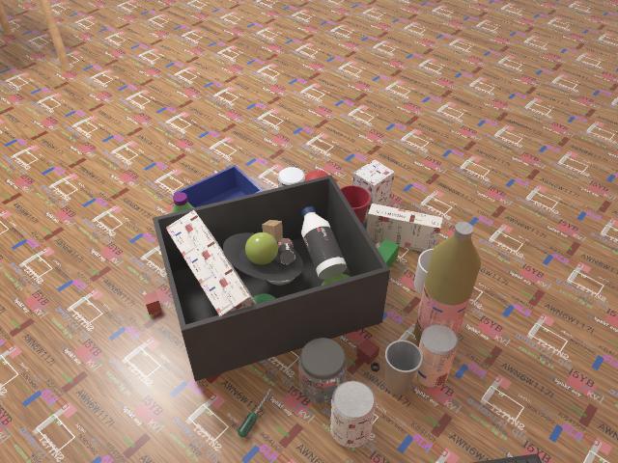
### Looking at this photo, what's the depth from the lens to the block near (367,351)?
About 1.128m.

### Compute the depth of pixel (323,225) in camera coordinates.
About 1.189m.

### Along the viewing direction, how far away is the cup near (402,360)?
About 1.097m.

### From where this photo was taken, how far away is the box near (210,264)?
About 1.056m.

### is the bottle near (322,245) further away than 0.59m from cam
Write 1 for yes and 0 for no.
1

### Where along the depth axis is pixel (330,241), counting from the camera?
About 1.171m.

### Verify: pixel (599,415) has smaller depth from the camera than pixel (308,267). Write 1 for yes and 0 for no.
1

